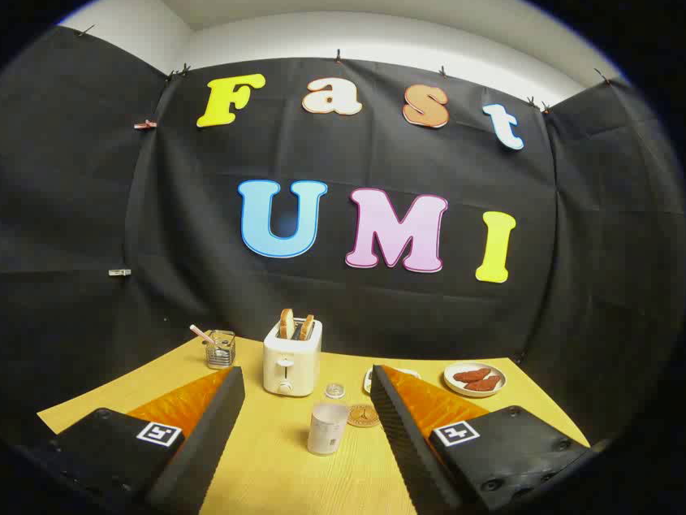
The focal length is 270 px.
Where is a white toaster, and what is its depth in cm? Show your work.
Location: (291, 354)
Opposite edges: (263, 356), (319, 358)
Size in pixels = sqrt((319 - 263)^2 + (358 - 356)^2) = 56 px
Physical size: about 12.2 cm
Depth = focal length * physical size / size in pixels = 270 * 12.2 / 56 = 58.8 cm
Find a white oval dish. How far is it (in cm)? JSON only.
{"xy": [459, 366], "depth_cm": 67.1}
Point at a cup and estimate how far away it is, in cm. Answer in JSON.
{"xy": [330, 413], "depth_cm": 32.3}
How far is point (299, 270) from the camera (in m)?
0.919
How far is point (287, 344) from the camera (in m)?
0.559
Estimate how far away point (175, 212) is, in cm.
93.0
